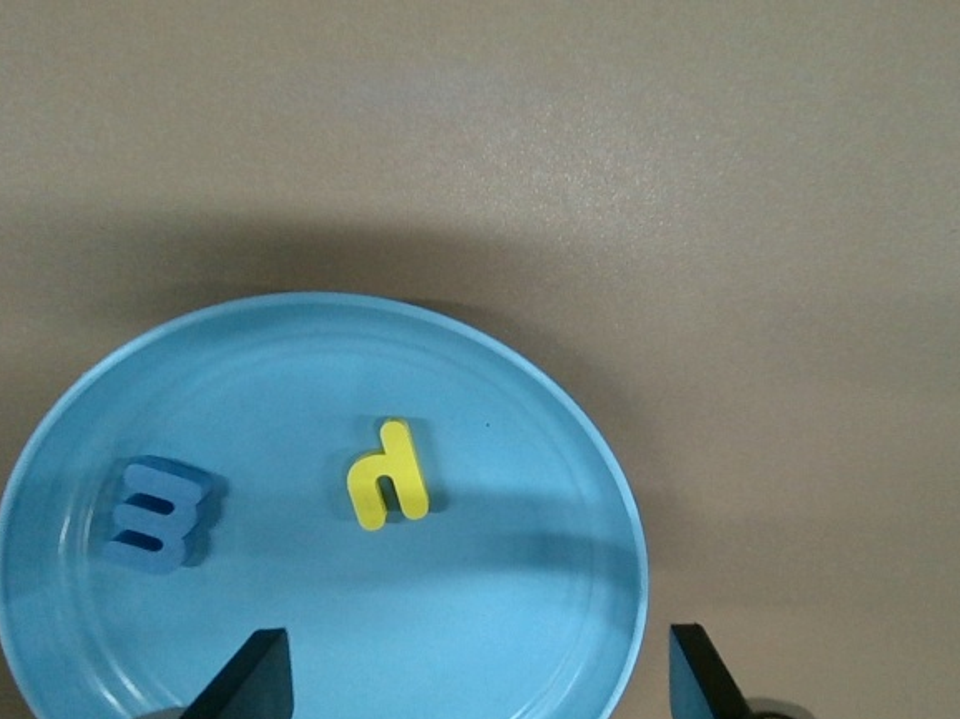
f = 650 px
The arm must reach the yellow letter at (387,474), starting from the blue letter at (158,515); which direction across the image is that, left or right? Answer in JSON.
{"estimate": "right"}
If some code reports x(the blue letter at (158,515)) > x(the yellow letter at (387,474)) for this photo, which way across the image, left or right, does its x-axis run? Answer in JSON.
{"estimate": "left"}
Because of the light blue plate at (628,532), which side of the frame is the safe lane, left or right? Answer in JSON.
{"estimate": "left"}
